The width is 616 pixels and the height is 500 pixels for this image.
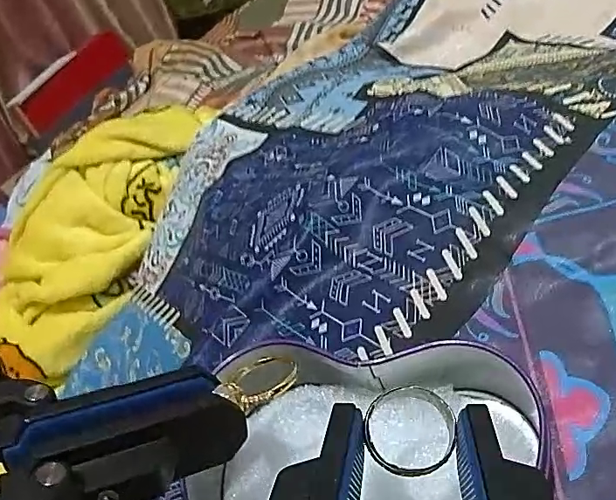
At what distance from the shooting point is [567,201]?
187 mm

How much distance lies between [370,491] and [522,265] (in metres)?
0.10

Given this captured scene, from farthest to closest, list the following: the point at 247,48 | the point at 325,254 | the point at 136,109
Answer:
the point at 247,48 → the point at 136,109 → the point at 325,254

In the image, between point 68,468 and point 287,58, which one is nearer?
point 68,468

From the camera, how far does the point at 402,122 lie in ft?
0.85

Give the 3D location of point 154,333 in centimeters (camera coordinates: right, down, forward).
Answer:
(-9.1, 4.7, 30.6)

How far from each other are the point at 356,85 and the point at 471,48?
0.450 ft

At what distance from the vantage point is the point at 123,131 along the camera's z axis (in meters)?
0.48

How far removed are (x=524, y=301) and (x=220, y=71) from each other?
0.78 metres

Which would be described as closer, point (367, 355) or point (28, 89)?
point (367, 355)

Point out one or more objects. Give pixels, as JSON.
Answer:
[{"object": "plain silver ring", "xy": [409, 429]}]

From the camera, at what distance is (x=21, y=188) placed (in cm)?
80.2

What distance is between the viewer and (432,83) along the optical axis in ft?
1.07

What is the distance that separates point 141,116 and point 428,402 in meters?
0.45

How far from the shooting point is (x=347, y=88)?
0.34 metres

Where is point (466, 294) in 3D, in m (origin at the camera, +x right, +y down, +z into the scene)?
(0.056, 0.016, 0.187)

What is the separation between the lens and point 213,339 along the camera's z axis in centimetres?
21.6

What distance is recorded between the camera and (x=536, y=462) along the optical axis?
0.11 m
